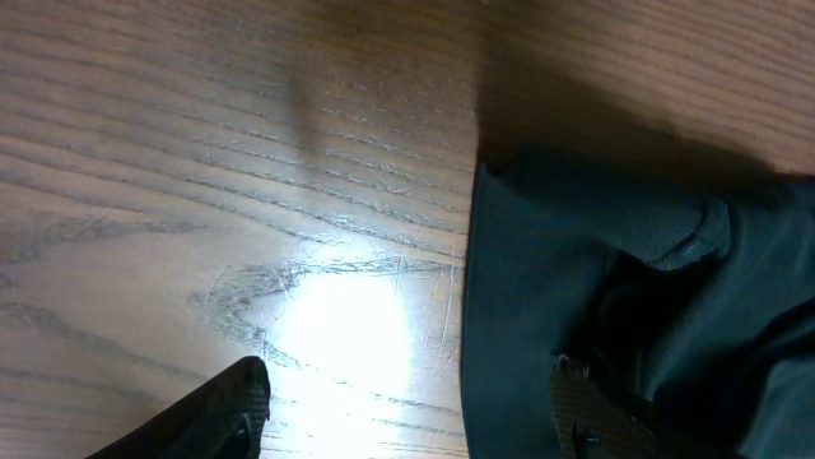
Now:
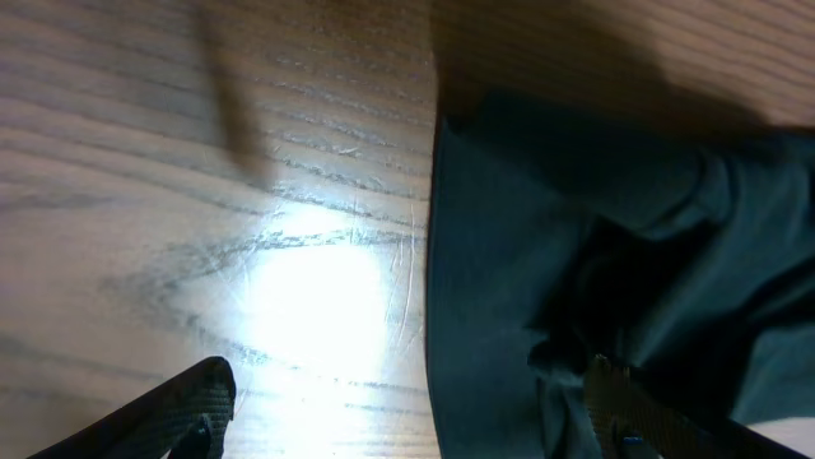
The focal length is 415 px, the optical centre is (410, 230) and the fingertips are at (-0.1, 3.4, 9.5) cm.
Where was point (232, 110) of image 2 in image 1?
[309, 156]
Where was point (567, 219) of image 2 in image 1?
[590, 253]
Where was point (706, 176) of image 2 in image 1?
[708, 216]
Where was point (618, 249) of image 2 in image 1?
[636, 280]
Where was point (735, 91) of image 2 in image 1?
[741, 143]
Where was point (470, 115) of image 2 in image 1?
[506, 162]
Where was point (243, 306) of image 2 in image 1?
[302, 323]
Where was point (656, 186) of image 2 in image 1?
[665, 224]
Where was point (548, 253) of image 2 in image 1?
[573, 283]
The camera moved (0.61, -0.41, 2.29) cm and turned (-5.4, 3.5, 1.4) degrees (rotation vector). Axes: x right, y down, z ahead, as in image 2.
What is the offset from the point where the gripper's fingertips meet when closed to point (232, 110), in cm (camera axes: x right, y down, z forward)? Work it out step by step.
Same point in image 1: (309, 156)
Lens distortion: small
Without the rotation = (309, 156) rotated by (5.4, -3.5, -1.4) degrees = (277, 116)
Shift in x = 277 - 232 = 45 px
Pixels from centre = 277 - 410 = -133 px
Depth = (focal length × move right - pixels from centre × move ahead) / shift = (415 × 0.61 - (-133) × 2.29) / 45 = (253.15 - (-304.57)) / 45 = 557.72 / 45 = 12.4 cm
Right of the camera = (x - centre x) × depth / focal length = (232 - 410) × 12.4 / 415 = -5.3 cm
Down from the camera = (y - centre y) × depth / focal length = (110 - 230) × 12.4 / 415 = -3.6 cm
Offset = (right, down, depth) - fingertips = (-5.3, -3.6, 12.4) - (-0.1, 3.4, 9.5) = (-5.2, -7.0, 2.9) cm
Is that point where the fingertips would close? no
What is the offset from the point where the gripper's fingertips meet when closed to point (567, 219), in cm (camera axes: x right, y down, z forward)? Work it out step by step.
Same point in image 1: (590, 253)
Lens distortion: small
Without the rotation = (590, 253) rotated by (5.4, -3.5, -1.4) degrees = (561, 210)
Shift in y = 210 - 219 = -9 px, too small to triangulate
Depth ≈ 15.2 cm
Right of the camera = (x - centre x) × depth / focal length = (567 - 410) × 15.2 / 415 = 5.8 cm
Down from the camera = (y - centre y) × depth / focal length = (219 - 230) × 15.2 / 415 = -0.4 cm
Offset = (right, down, depth) - fingertips = (5.8, -0.4, 15.2) - (-0.1, 3.4, 9.5) = (5.9, -3.8, 5.7) cm
Is that point where the fingertips would close? no
